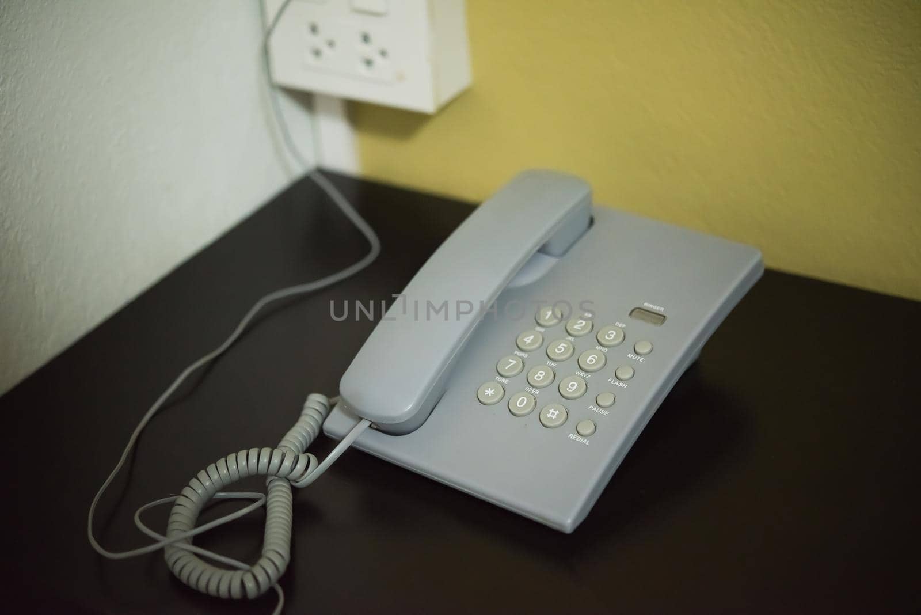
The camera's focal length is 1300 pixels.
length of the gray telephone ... 22.6 cm
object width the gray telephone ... 16.1 cm
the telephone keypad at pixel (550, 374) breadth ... 7.5 cm
